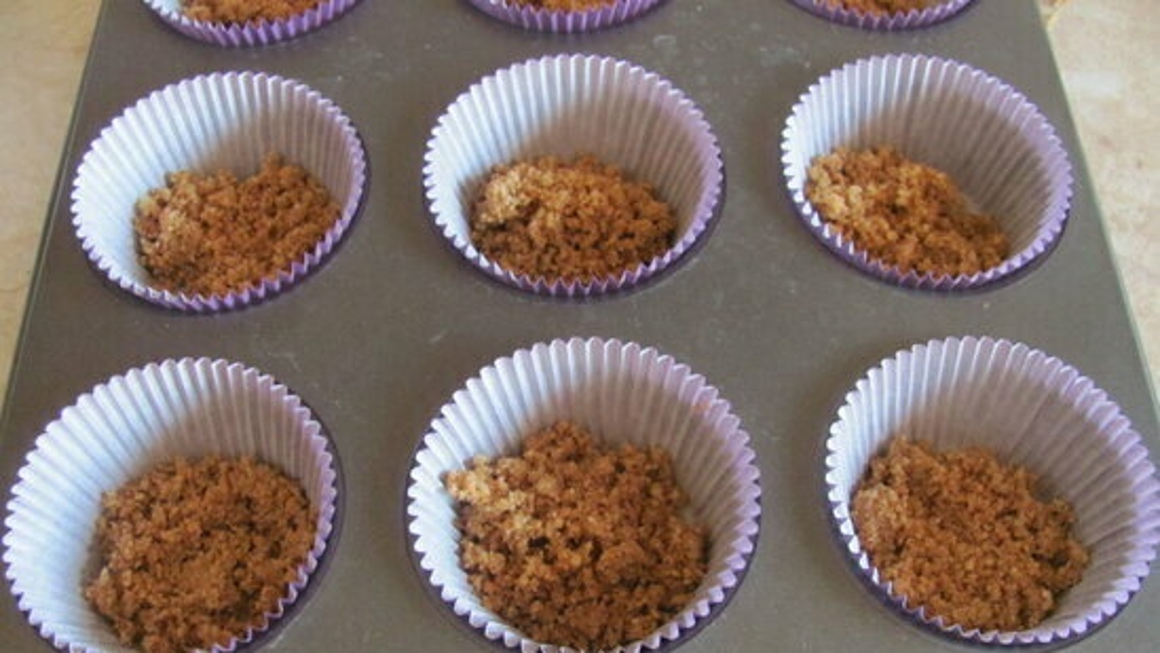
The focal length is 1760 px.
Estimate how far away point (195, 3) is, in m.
0.433
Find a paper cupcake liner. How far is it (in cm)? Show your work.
Pixel: (611, 415)
Endpoints: (417, 461), (751, 457)
Span in the image = sqrt((751 - 417)^2 + (461 - 457)^2) = 334 px
Actual span: about 6.8 cm
Depth = focal length * actual span / span in the image = 1760 * 6.8 / 334 = 35.8 cm
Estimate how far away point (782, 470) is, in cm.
35.0
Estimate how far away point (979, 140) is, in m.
0.404
